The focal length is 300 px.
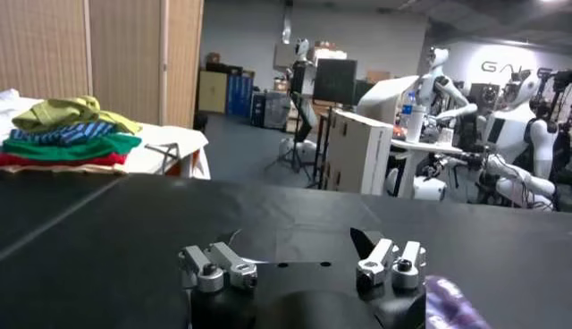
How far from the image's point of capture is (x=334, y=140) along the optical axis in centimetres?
192.9

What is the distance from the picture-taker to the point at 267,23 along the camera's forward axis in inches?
244.55

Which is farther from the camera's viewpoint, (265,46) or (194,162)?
(265,46)

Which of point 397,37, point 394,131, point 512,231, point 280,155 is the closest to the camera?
point 512,231

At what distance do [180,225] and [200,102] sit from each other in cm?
677.2

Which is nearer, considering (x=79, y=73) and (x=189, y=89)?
(x=79, y=73)

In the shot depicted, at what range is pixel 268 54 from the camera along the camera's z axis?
6.358 m

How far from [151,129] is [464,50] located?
662.1cm

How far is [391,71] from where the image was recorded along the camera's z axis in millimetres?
6202

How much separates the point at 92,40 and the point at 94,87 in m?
0.306

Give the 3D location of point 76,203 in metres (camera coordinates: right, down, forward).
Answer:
(-0.349, 0.063, 0.483)

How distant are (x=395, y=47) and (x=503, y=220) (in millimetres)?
6307

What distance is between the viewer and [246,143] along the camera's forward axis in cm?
474.9

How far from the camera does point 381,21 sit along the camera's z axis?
6.014 m

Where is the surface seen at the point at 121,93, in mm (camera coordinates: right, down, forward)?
(-1160, -504, 2043)

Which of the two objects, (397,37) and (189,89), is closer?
(189,89)

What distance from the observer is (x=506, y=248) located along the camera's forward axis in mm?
512

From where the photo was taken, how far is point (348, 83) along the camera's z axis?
2.210m

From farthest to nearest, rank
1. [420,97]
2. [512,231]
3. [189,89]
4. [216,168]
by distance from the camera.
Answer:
[216,168] > [420,97] > [189,89] > [512,231]

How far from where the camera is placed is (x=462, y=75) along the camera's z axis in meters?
5.942

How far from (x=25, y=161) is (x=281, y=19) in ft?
20.971

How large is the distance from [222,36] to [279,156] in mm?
3762

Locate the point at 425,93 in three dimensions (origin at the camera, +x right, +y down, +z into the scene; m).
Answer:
(1.331, -0.687, 2.788)
